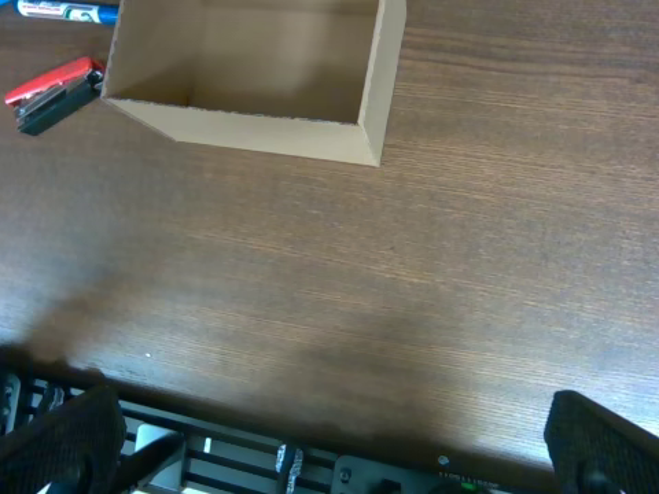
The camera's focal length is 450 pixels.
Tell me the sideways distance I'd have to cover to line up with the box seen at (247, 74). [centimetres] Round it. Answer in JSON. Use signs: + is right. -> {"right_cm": -8}
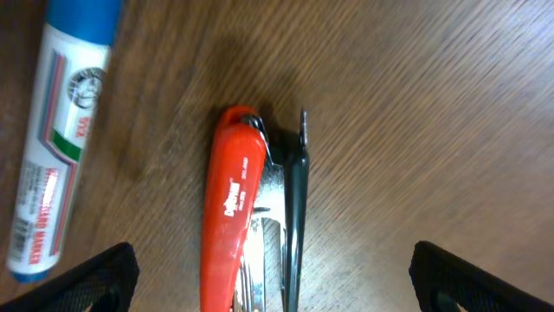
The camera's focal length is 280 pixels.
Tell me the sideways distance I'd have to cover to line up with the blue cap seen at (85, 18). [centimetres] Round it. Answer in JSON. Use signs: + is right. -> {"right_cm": -5}
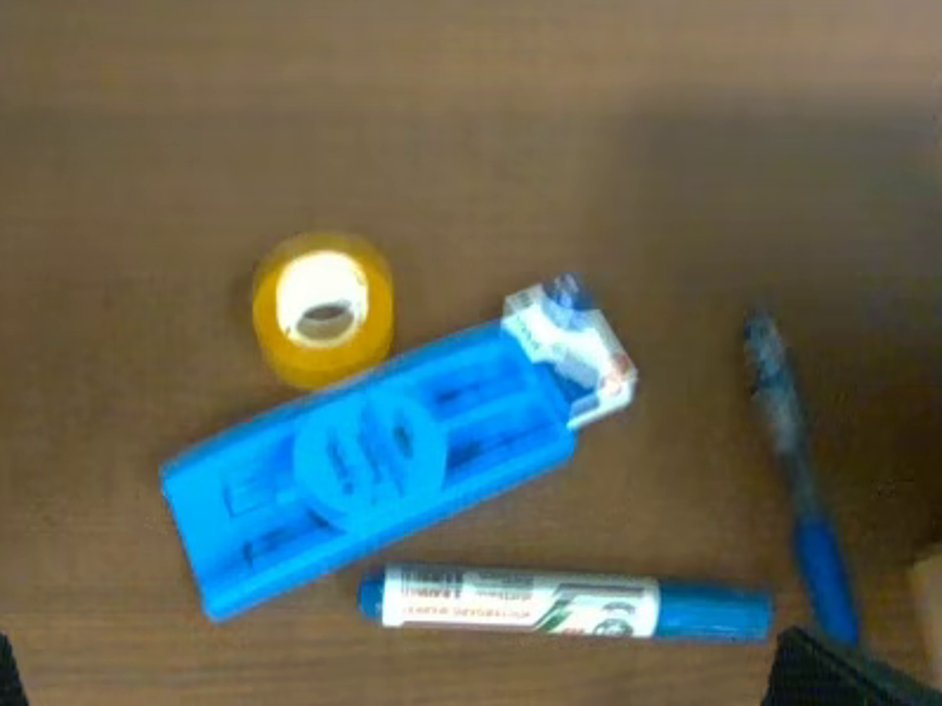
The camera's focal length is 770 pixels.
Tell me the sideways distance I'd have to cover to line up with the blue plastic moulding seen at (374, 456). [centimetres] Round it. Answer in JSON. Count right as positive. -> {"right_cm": -1}
